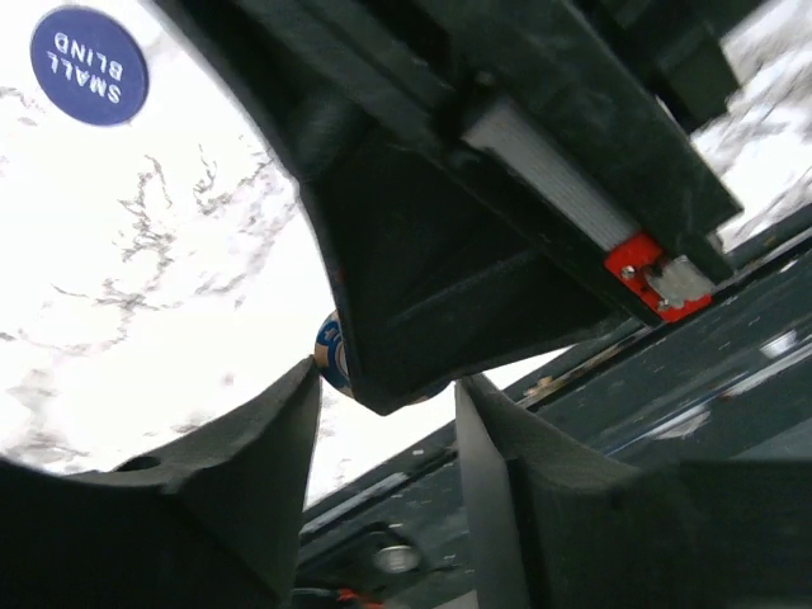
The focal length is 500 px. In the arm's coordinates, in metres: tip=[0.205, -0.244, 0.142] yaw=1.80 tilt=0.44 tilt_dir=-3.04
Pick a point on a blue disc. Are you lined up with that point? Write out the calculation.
Blue disc: at (89, 64)
Spot straight below the gripper: (388, 373)
Error right in the picture ~ -0.128 m
Error up in the picture ~ 0.087 m
Picture right, in the arm's axes = (cos(yaw), sin(yaw)) = (cos(1.80), sin(1.80)) = (-0.227, 0.974)
Picture up, in the arm's axes = (-sin(yaw), cos(yaw)) = (-0.974, -0.227)
Move = error right * picture right + error up * picture up = -0.128 * (-0.227, 0.974) + 0.087 * (-0.974, -0.227) = (-0.056, -0.144) m
Target = tip + move = (0.205, -0.244) + (-0.056, -0.144) = (0.149, -0.388) m
Distance to move = sqrt((-0.056)**2 + (-0.144)**2) = 0.155 m
Lined up (within 0.02 m)? 0.155 >= 0.02, so no
